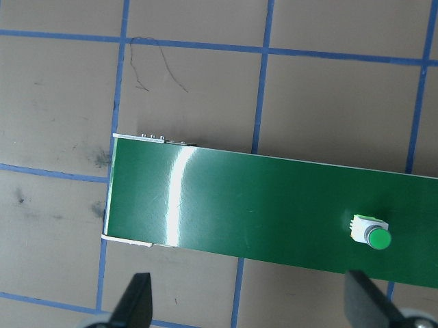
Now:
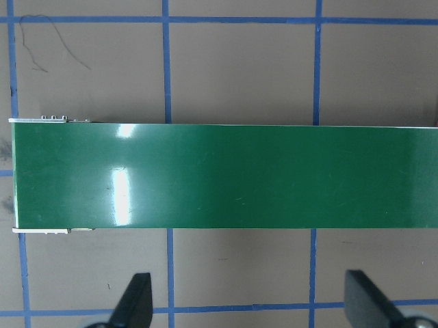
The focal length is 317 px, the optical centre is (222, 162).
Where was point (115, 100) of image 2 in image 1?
[206, 124]
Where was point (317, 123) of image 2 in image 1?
[410, 169]
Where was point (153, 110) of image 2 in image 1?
[241, 137]
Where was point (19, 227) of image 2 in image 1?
[107, 234]
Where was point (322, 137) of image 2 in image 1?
[421, 188]
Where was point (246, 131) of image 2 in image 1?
[338, 172]
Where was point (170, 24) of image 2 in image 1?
[269, 55]
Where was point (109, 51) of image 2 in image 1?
[207, 77]
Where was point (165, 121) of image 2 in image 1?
[252, 149]
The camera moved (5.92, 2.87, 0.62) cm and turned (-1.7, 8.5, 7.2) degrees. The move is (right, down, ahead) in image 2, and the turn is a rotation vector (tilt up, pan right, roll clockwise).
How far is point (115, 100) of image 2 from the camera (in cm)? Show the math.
Same point in image 1: (206, 124)
Lens distortion: small
Corrected for the turn = (206, 124) rotated by (1.7, -8.5, -7.2) degrees = (153, 119)
Disparity in x = 153 - 115 = 38 px
Pixels from centre = 153 - 222 = -69 px
Depth = (focal length * move right - pixels from centre * move ahead) / disparity = (317 * 5.92 - (-69) * 0.62) / 38 = (1876.64 - (-42.78)) / 38 = 1919.42 / 38 = 50.5 cm
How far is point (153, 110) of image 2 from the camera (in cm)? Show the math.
Same point in image 1: (241, 137)
Lens distortion: small
Corrected for the turn = (241, 137) rotated by (1.7, -8.5, -7.2) degrees = (190, 128)
Disparity in x = 190 - 153 = 37 px
Pixels from centre = 190 - 222 = -32 px
Depth = (focal length * move right - pixels from centre * move ahead) / disparity = (317 * 5.92 - (-32) * 0.62) / 37 = (1876.64 - (-19.84)) / 37 = 1896.48 / 37 = 51.3 cm
